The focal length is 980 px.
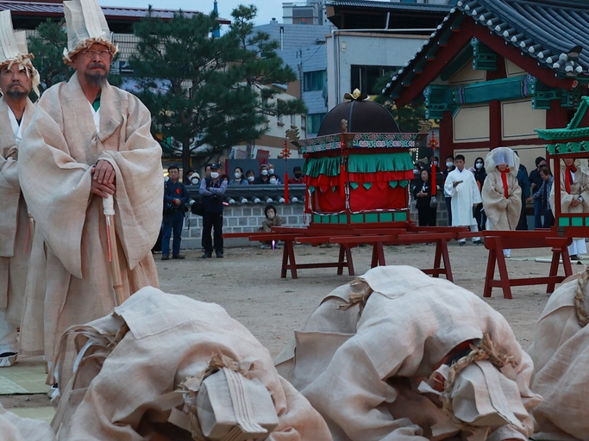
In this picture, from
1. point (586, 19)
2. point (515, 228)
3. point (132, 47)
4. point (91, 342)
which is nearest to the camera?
point (91, 342)

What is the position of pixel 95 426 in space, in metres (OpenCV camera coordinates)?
(-0.52, 0.54, 2.57)

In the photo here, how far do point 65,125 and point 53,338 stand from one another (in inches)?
41.0

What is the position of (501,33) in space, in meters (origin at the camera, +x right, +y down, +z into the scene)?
(3.55, -3.22, 16.70)

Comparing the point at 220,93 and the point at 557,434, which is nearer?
the point at 557,434

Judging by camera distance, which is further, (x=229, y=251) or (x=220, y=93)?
(x=220, y=93)

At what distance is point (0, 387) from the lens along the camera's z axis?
484cm

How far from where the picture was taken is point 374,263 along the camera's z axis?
10.1 meters

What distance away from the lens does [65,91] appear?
4879mm

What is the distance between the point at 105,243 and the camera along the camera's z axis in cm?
473

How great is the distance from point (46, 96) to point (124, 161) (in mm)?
557

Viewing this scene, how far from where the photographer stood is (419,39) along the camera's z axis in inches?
1144

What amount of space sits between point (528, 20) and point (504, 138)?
2176mm

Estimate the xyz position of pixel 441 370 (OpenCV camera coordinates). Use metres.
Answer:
(0.42, 0.43, 2.80)

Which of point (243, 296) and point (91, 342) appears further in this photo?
point (243, 296)

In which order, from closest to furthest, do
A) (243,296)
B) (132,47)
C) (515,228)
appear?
(243,296), (515,228), (132,47)

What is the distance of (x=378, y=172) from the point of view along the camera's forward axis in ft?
31.9

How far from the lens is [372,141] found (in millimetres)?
9623

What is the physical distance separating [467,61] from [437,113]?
45.0 inches

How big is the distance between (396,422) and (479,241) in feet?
44.9

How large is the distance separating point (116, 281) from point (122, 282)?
118mm

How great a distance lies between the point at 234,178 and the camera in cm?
2171

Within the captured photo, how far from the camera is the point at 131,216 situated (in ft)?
15.6
